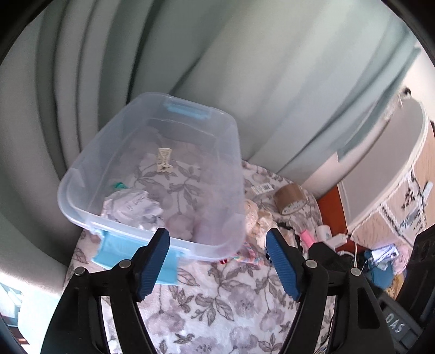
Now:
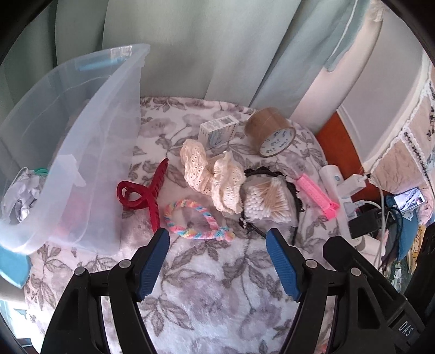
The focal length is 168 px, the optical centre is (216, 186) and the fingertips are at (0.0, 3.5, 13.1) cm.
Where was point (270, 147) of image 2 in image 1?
[287, 208]
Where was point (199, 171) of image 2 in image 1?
[254, 222]
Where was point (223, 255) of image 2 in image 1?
[256, 274]
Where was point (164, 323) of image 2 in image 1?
[215, 316]
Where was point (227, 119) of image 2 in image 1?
[266, 186]
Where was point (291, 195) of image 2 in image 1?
[296, 243]
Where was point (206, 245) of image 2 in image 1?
[247, 266]
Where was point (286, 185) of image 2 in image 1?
[294, 236]
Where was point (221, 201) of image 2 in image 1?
[263, 241]
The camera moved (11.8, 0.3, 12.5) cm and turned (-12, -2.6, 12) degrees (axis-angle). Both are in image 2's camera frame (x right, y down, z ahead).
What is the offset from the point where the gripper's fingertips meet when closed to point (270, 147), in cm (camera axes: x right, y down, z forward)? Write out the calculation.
Same point in image 1: (287, 208)
Lens distortion: too large to triangulate
Estimated depth ≈ 32.2 cm
Right of the camera ≈ 11.0 cm
Down from the camera ≈ -8.0 cm
Offset = (right, down, depth) − fingertips = (11.0, -8.0, 32.2) − (0.0, 3.5, 13.1) = (11.0, -11.5, 19.1) cm
Between the fingers? no
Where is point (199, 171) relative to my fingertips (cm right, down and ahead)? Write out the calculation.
Same point in image 1: (254, 222)
Lens distortion: small
Without the rotation = (254, 222) rotated by (12, 2.6, -12) degrees = (264, 177)
Parallax in x = 264 − 199 = 65 px
Pixels from centre = 264 − 216 = 48 px
Depth = (focal length × move right − pixels from centre × move ahead) / parallax = (168 × 11.8 − 48 × 12.5) / 65 = (1982.4 − 600) / 65 = 1382.4 / 65 = 21.3 cm
Right of the camera = (x − centre x) × depth / focal length = (199 − 216) × 21.3 / 168 = -2.2 cm
Down from the camera = (y − centre y) × depth / focal length = (171 − 186) × 21.3 / 168 = -1.9 cm
Offset = (right, down, depth) − fingertips = (-2.2, -1.9, 21.3) − (0.0, 3.5, 13.1) = (-2.2, -5.4, 8.2) cm
Between the fingers? no
